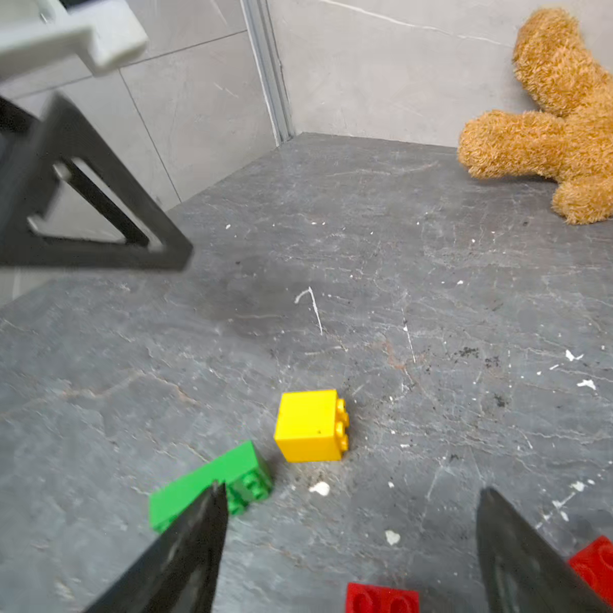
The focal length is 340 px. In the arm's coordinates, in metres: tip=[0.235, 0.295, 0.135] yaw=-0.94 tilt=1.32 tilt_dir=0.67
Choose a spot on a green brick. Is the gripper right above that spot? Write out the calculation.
Green brick: pixel (238, 469)
Going straight down, the gripper lands at: (384, 589)
Error right in the image ≈ -0.081 m
Error up in the image ≈ 0.054 m
Image right, in the arm's axes = (cos(yaw), sin(yaw)) = (cos(-0.94), sin(-0.94)) = (0.590, -0.808)
Image up, in the arm's axes = (-sin(yaw), cos(yaw)) = (0.808, 0.590)
Move = error right · image right + error up · image up = -0.081 · (0.590, -0.808) + 0.054 · (0.808, 0.590) = (-0.004, 0.097) m
Goal = tip + move = (0.235, 0.295) + (-0.004, 0.097) = (0.231, 0.392) m
Distance to move = √((-0.004)² + 0.097²) = 0.097 m
Lined up (within 0.02 m)? 0.097 ≥ 0.02, so no
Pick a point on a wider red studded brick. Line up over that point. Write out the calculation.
Wider red studded brick: pixel (599, 565)
Going straight down, the gripper lands at: (384, 589)
Error right in the image ≈ 0.096 m
Error up in the image ≈ 0.008 m
Image right, in the arm's axes = (cos(yaw), sin(yaw)) = (cos(-0.94), sin(-0.94)) = (0.590, -0.808)
Image up, in the arm's axes = (-sin(yaw), cos(yaw)) = (0.808, 0.590)
Move = error right · image right + error up · image up = 0.096 · (0.590, -0.808) + 0.008 · (0.808, 0.590) = (0.063, -0.073) m
Goal = tip + move = (0.235, 0.295) + (0.063, -0.073) = (0.298, 0.222) m
Distance to move = √(0.063² + (-0.073)²) = 0.096 m
Already lined up (within 0.02 m)? 0.096 ≥ 0.02, so no
